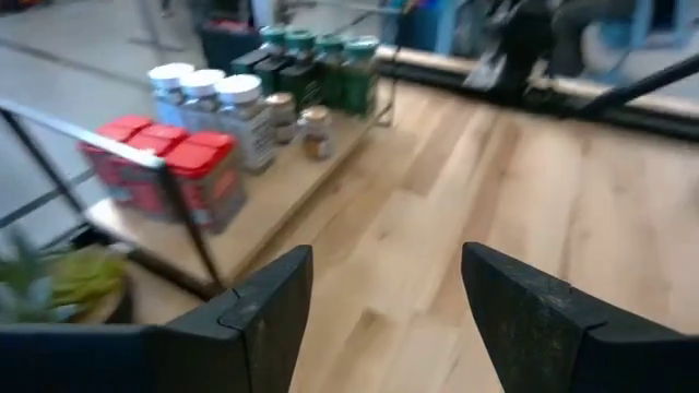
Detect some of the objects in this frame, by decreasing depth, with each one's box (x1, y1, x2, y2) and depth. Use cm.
green-capped spice jar: [316, 35, 344, 109], 48.6 cm
green-capped spice jar: [343, 36, 379, 117], 48.4 cm
green-capped spice jar: [253, 26, 291, 95], 46.6 cm
green-capped spice jar: [280, 29, 320, 111], 45.9 cm
wooden spice rack: [86, 106, 390, 286], 40.6 cm
white-capped spice bottle: [149, 62, 194, 127], 39.9 cm
white-capped spice bottle: [180, 69, 225, 133], 39.3 cm
white-capped spice bottle: [215, 74, 275, 174], 38.5 cm
red-lidded spice container: [79, 116, 151, 204], 35.4 cm
red-lidded spice container: [119, 133, 179, 221], 34.8 cm
red-lidded spice container: [141, 124, 188, 144], 34.7 cm
red-lidded spice container: [166, 132, 247, 235], 31.4 cm
green succulent plant: [0, 230, 125, 323], 27.3 cm

